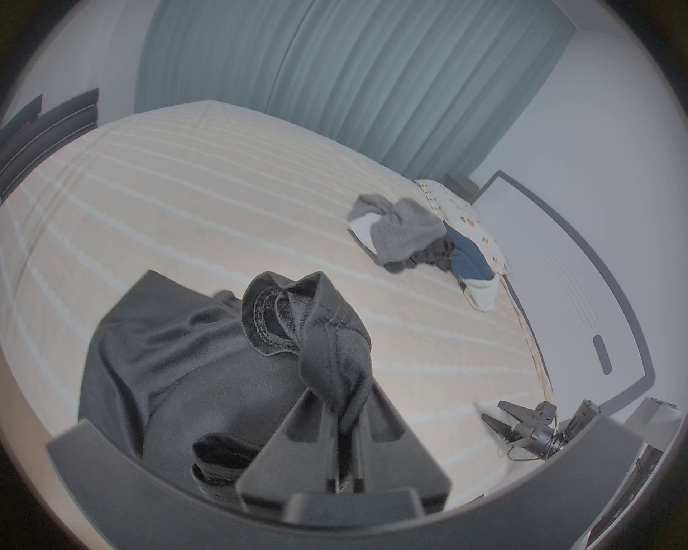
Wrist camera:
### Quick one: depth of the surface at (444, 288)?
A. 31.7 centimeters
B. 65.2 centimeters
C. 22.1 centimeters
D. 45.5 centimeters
D

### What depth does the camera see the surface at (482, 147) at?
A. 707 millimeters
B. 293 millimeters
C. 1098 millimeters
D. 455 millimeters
C

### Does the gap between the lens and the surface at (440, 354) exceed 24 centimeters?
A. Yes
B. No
A

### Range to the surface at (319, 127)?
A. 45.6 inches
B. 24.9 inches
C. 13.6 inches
A

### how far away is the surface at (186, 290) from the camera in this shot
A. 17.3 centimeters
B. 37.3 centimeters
A

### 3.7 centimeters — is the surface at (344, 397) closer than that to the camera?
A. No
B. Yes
A

